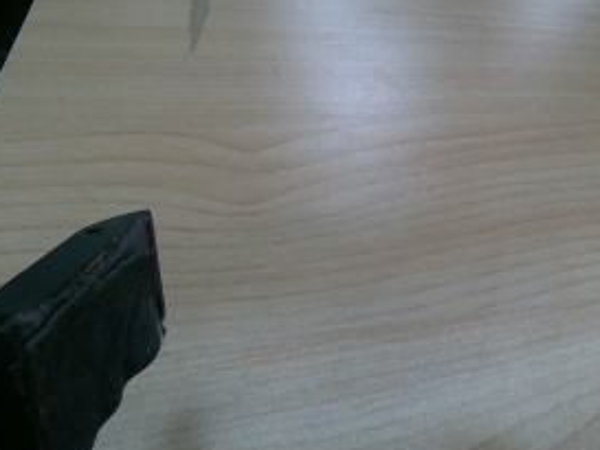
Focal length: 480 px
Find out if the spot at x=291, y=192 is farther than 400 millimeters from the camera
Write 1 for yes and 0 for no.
0

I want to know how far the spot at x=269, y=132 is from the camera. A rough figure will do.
about 171 millimeters

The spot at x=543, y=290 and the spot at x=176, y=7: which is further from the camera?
the spot at x=176, y=7

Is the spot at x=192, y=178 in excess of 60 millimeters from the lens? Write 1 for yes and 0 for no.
1

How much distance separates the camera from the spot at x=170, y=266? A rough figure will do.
about 132 millimeters

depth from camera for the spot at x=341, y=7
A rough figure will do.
about 241 millimeters

